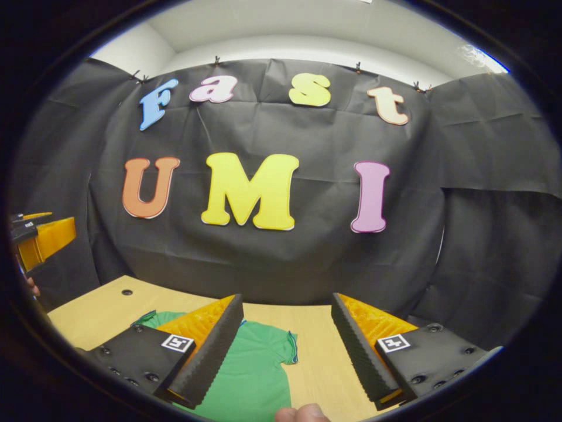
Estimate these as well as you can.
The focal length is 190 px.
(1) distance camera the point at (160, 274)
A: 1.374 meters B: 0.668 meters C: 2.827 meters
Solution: B
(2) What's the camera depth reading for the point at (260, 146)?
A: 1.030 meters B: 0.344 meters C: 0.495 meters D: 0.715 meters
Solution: D
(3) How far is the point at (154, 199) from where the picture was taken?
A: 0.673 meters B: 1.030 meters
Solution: A
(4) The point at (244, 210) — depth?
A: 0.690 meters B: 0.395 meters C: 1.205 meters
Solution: A
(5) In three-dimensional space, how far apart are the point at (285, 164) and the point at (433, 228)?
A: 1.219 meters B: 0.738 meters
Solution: B
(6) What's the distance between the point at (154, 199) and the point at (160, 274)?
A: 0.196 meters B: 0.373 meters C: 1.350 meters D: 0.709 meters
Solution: B
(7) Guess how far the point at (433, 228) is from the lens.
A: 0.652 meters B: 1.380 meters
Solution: A
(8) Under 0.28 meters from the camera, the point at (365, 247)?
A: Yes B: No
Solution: B
